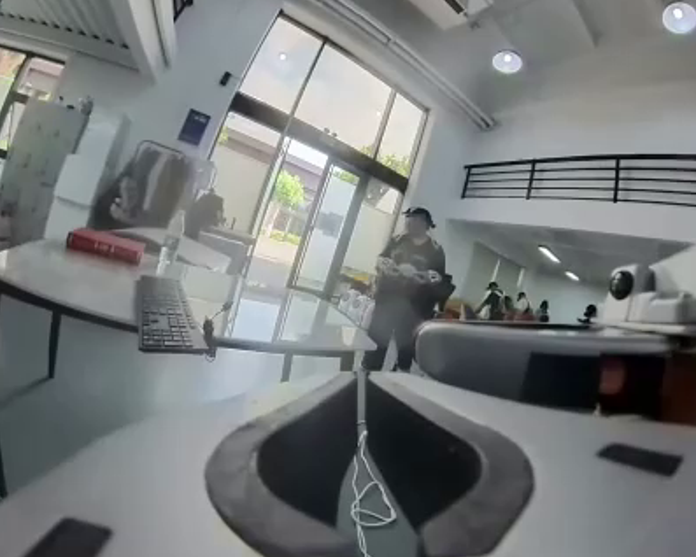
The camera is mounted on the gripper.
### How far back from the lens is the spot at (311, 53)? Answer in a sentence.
The photo places the spot at (311, 53) at a depth of 362 cm.

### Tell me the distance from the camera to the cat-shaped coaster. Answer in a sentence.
No cat-shaped coaster in view, so I can't say.

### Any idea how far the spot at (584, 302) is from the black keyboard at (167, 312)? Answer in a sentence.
From the spot at (584, 302) to the black keyboard at (167, 312) it is 728 cm.

